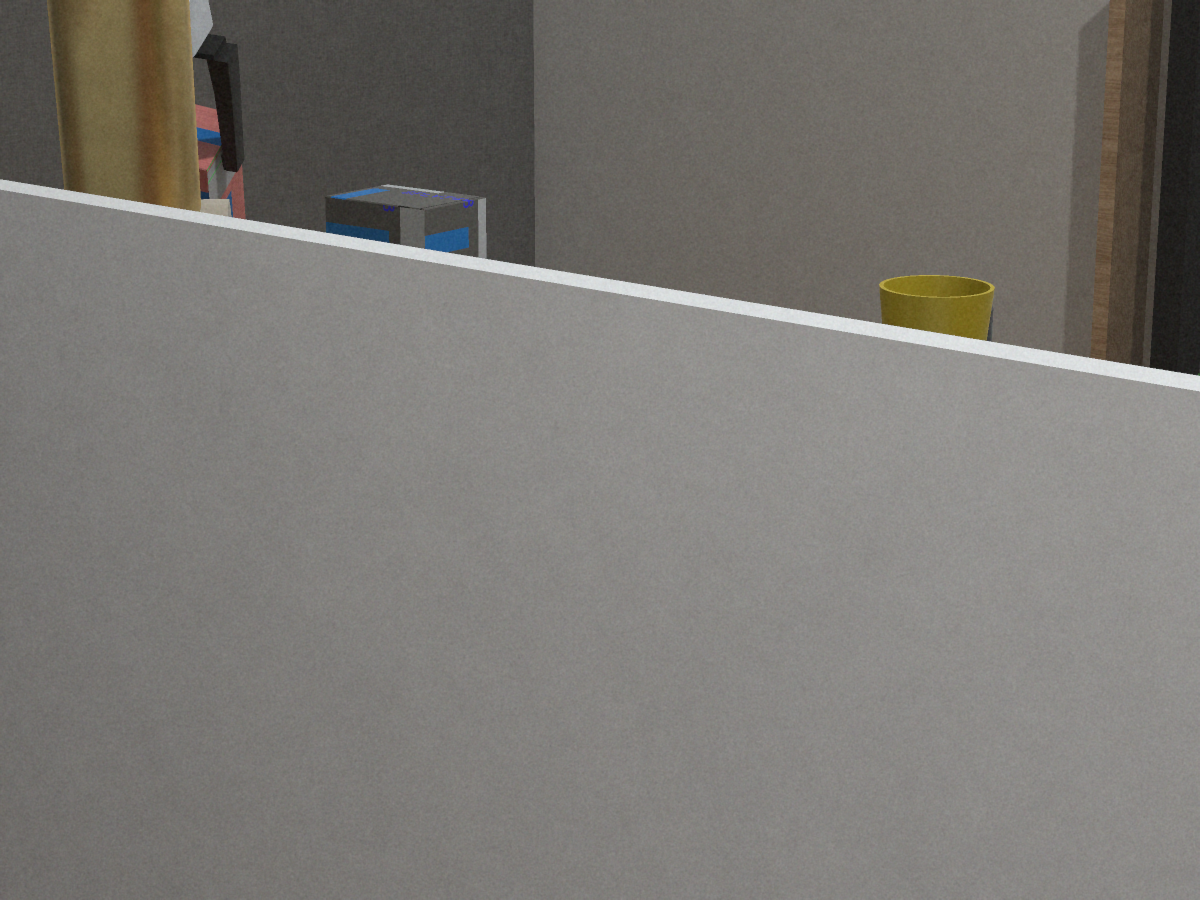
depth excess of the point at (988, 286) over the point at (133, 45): 39 cm
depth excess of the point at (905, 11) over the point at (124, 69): 351 cm
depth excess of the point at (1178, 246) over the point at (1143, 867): 349 cm
